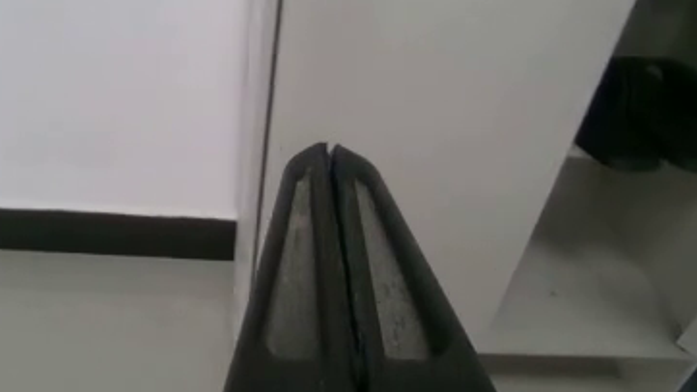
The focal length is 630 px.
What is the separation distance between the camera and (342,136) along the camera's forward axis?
414 millimetres

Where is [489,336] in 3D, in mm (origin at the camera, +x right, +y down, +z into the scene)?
(124, 127, 581)

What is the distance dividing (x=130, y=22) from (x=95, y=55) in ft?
0.158

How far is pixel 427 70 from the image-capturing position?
1.302 feet

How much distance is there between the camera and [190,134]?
63.0cm

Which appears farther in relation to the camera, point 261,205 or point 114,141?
point 114,141

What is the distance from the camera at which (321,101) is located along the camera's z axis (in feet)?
1.297

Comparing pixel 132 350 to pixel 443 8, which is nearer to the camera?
pixel 443 8

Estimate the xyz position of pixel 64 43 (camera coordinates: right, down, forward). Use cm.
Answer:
(-26.8, -14.4, 56.0)

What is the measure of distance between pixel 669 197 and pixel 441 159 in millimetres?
302

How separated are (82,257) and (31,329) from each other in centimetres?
9.8

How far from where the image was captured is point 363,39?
37.7 cm

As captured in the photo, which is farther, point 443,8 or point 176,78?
point 176,78

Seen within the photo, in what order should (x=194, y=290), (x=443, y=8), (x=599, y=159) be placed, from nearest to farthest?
(x=443, y=8)
(x=599, y=159)
(x=194, y=290)

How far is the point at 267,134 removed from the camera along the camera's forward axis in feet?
1.319

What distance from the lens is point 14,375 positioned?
56.4 centimetres

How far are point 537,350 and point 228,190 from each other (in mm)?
344

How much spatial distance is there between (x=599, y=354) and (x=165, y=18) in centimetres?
49.9

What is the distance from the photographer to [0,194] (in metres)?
0.630

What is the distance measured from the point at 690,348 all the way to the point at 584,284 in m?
0.102

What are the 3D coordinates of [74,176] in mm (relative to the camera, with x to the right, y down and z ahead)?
(-292, -21, 634)

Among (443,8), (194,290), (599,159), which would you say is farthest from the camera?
(194,290)

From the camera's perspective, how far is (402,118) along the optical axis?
41.5 centimetres
